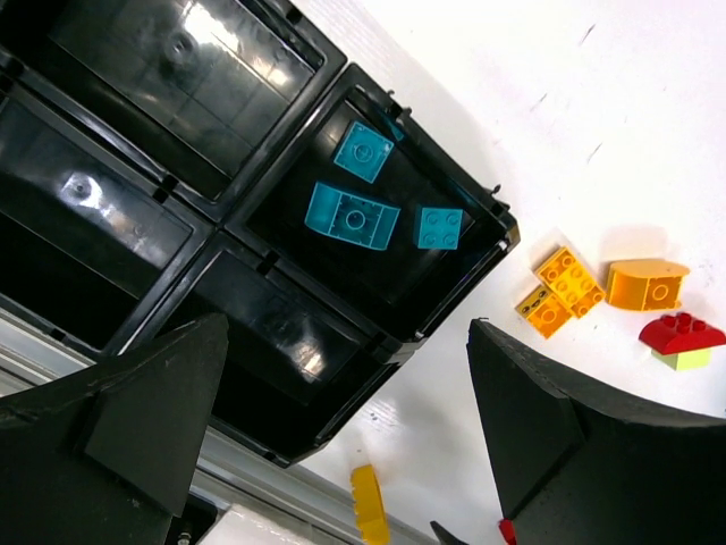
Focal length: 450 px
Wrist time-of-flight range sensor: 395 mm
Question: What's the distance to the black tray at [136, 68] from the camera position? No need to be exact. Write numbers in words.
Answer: twenty-nine centimetres

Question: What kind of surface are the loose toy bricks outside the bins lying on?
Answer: A white tabletop

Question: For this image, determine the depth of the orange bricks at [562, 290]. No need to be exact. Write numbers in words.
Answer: thirty-seven centimetres

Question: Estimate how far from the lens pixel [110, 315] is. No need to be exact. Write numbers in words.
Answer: thirty-one centimetres

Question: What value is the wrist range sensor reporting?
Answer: The wrist range sensor is reporting 395 mm.

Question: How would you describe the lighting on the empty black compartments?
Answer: Bright, with shiny reflections

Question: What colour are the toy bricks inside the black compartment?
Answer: The bricks in the compartment are teal blue.

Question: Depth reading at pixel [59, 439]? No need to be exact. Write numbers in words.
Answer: seven centimetres

